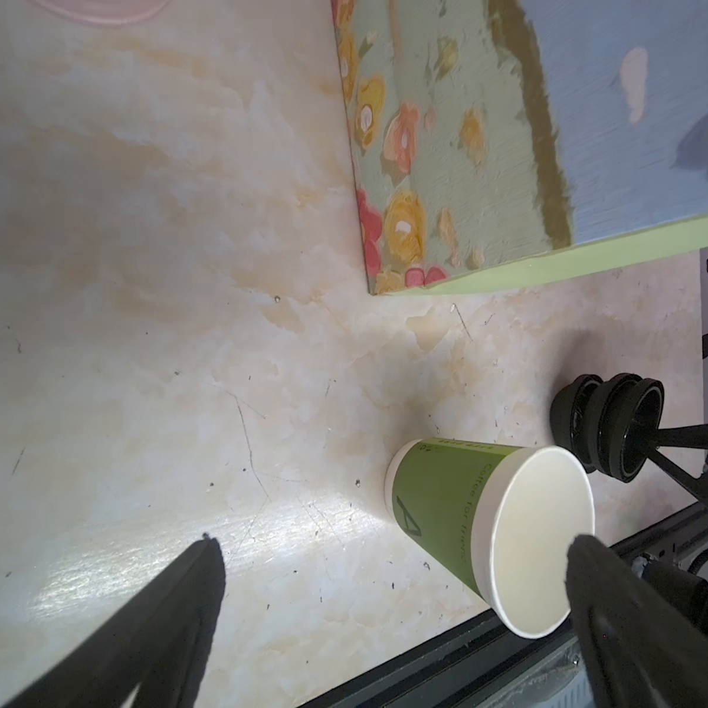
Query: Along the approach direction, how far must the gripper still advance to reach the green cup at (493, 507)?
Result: Around 0.072 m forward.
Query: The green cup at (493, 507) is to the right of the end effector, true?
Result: Yes.
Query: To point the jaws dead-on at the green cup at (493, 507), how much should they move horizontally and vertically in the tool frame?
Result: Shift 0.050 m right and 0.064 m down.
